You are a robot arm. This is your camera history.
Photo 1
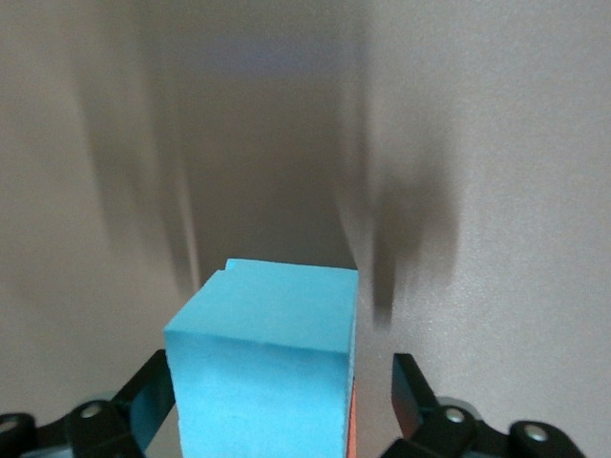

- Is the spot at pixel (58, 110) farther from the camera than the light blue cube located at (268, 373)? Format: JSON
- {"value": true}
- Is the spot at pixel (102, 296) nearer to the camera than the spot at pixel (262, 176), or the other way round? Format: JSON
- {"value": "spot at pixel (262, 176)"}
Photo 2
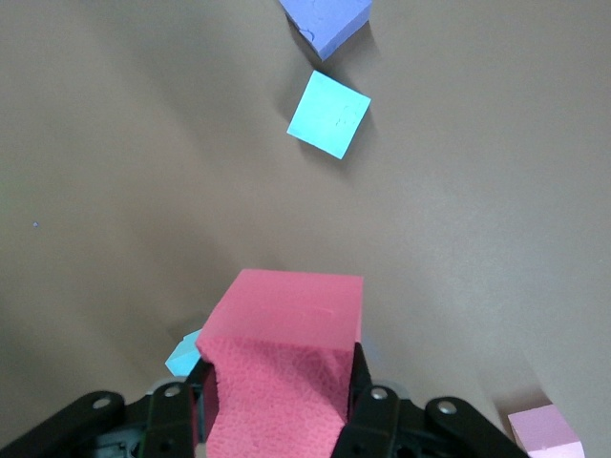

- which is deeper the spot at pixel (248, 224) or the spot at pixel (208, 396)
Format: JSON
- {"value": "spot at pixel (248, 224)"}
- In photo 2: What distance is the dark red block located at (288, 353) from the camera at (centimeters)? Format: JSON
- {"value_cm": 12.6}
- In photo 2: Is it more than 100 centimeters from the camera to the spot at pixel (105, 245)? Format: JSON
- {"value": false}
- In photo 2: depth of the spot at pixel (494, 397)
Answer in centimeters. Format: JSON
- {"value_cm": 48.6}
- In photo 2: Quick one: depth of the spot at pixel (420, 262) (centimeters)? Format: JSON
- {"value_cm": 43.9}
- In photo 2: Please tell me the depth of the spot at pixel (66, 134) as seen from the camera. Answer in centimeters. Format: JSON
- {"value_cm": 43.4}
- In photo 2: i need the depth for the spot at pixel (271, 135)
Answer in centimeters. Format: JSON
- {"value_cm": 41.2}
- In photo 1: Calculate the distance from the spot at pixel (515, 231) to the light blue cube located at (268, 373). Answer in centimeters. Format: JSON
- {"value_cm": 10.8}
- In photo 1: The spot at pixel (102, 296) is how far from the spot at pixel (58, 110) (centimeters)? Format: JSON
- {"value_cm": 9.3}
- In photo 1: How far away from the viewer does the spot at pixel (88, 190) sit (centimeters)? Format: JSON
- {"value_cm": 17.4}
